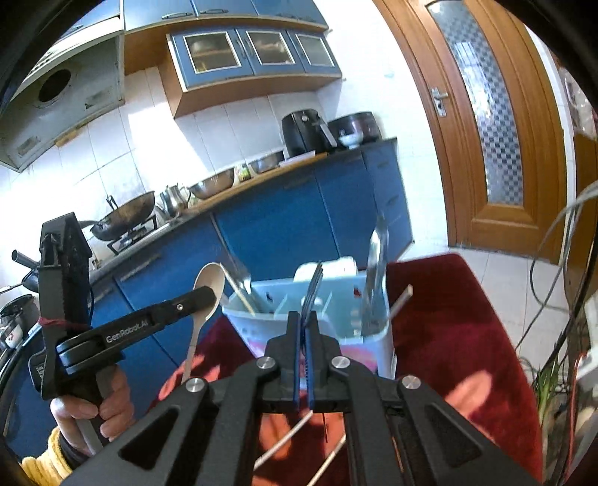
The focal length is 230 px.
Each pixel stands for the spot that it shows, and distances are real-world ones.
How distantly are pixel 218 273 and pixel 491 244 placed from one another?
160.3cm

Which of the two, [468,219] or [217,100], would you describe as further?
[468,219]

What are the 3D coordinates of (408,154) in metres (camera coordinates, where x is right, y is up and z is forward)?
(0.719, 0.696, 1.276)

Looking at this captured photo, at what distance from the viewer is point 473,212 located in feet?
3.675

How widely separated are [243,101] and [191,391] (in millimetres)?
1539

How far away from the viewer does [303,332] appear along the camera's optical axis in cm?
10.8

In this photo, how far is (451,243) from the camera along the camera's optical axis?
1.357m

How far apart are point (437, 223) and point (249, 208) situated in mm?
1291

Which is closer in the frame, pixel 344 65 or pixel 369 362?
pixel 369 362

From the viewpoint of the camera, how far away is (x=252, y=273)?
0.825 m

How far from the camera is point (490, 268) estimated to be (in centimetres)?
102.5

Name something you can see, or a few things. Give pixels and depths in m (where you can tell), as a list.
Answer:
- blurred metal utensil [375,269]: 0.223 m
- metal fork [312,289]
- dark red floral cloth [441,321]: 0.296 m
- wok [125,220]: 0.640 m

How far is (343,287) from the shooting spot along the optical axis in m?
0.254

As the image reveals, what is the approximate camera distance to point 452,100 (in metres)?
0.839

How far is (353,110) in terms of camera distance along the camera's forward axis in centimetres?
137.4

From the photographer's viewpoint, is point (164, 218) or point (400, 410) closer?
point (400, 410)

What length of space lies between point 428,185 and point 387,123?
0.498 meters

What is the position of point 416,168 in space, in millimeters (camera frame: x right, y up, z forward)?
(775, 602, 1292)
